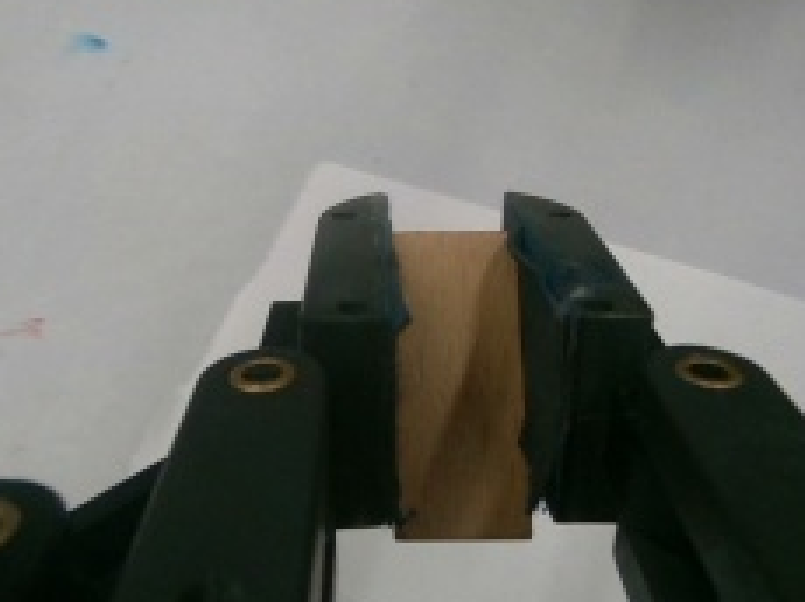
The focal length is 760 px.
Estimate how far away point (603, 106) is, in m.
0.22
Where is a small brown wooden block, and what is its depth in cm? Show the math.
Location: (460, 372)
Edges: (463, 236), (463, 537)
Apparent span = 537 - 236 = 301 px
True span ≈ 3.8 cm
Distance = focal length · true span / apparent span = 760 · 3.8 / 301 = 9.6 cm
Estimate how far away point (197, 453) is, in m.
0.07
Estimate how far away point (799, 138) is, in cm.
20.9
